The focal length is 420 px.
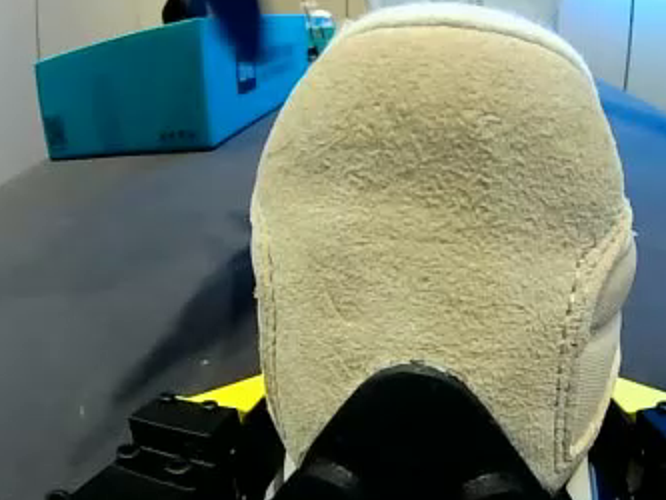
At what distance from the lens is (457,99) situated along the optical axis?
6.3cm

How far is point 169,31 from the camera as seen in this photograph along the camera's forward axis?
1.238ft

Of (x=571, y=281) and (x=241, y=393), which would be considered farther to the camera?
(x=241, y=393)

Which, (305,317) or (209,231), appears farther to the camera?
(209,231)

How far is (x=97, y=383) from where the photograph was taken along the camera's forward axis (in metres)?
0.160

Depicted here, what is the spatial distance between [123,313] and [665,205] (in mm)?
365

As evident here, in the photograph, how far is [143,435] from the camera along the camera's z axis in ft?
0.268

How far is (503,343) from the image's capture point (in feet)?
0.219

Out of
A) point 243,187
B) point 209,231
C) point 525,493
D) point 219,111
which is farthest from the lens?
point 219,111

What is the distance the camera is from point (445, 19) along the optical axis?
0.212 feet

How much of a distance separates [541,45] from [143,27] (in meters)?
2.782

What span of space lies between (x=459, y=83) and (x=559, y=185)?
0.079ft

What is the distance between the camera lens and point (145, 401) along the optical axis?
15.2cm

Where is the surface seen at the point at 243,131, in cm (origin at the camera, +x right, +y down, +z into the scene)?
(-11.5, -14.1, 49.7)

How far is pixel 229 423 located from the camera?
86 mm

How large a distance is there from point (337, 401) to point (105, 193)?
0.371 m

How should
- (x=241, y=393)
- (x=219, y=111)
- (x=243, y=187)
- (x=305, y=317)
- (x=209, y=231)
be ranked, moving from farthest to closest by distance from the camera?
(x=219, y=111)
(x=243, y=187)
(x=209, y=231)
(x=241, y=393)
(x=305, y=317)

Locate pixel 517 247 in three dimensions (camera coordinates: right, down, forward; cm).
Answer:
(3.0, 0.0, 6.6)

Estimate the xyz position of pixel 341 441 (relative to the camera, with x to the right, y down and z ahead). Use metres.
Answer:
(0.000, 0.033, 0.068)

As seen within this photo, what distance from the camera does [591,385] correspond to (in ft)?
0.225

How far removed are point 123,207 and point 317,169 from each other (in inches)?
12.21

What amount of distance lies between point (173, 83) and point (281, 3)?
2.456 m

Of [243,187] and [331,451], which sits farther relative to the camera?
[243,187]
